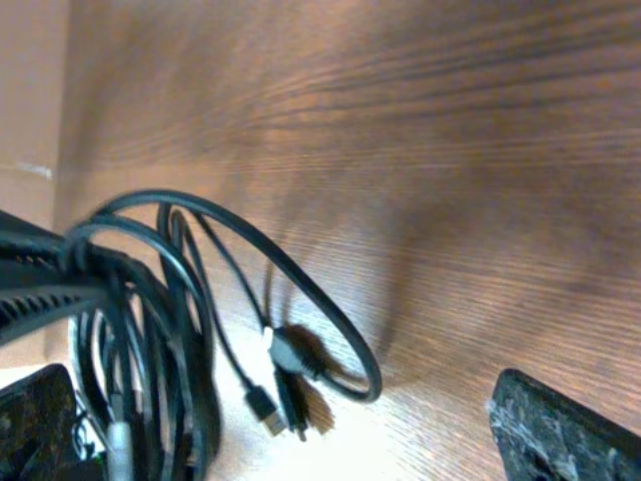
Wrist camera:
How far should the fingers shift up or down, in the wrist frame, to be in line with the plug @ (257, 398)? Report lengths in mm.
Down 146 millimetres.
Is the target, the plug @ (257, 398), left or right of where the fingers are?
Left.
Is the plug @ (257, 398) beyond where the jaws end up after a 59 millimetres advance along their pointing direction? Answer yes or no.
Yes.
